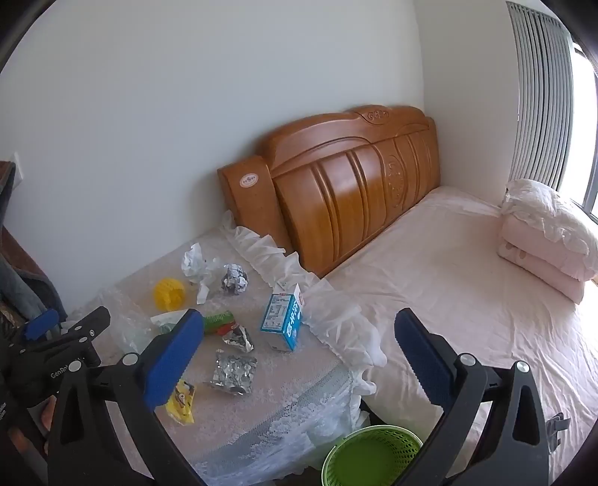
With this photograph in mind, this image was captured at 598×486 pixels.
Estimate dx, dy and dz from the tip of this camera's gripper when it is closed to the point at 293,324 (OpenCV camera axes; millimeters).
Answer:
(-9, 92, 238)

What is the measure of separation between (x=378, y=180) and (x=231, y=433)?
1009 millimetres

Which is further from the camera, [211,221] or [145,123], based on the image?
[211,221]

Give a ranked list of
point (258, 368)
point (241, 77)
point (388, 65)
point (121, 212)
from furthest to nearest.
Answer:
1. point (388, 65)
2. point (241, 77)
3. point (121, 212)
4. point (258, 368)

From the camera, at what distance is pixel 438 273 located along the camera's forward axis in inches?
32.85

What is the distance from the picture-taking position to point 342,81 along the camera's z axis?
0.80 meters

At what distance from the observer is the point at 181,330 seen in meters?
0.09

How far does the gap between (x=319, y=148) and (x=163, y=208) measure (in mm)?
556

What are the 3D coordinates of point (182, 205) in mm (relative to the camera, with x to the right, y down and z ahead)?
(-360, -127, 642)

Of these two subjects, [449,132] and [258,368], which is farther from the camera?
[449,132]

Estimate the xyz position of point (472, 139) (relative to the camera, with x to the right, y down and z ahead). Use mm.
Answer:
(1186, -735, 1112)

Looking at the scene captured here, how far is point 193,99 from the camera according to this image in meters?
0.52

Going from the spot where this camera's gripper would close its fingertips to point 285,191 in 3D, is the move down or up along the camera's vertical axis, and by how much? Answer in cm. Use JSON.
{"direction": "up", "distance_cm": 20.8}

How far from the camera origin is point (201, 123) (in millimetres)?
572

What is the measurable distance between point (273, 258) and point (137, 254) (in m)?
0.45

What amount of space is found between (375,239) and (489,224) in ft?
2.55

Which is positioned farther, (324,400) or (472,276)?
(472,276)

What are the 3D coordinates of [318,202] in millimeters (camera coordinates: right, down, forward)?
(67, -150, 778)

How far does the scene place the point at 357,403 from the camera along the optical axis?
1.427 ft

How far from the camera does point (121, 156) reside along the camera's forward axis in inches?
18.22

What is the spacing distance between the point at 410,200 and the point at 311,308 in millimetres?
1047

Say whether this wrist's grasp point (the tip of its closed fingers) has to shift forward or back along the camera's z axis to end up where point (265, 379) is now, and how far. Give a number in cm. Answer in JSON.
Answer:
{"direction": "forward", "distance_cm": 19.8}

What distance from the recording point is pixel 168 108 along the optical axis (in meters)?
0.49

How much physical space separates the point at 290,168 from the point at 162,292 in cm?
52.8

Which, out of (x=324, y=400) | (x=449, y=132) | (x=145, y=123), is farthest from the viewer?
(x=449, y=132)

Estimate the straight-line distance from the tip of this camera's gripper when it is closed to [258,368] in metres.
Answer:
0.28

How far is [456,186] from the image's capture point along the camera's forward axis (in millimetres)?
1384
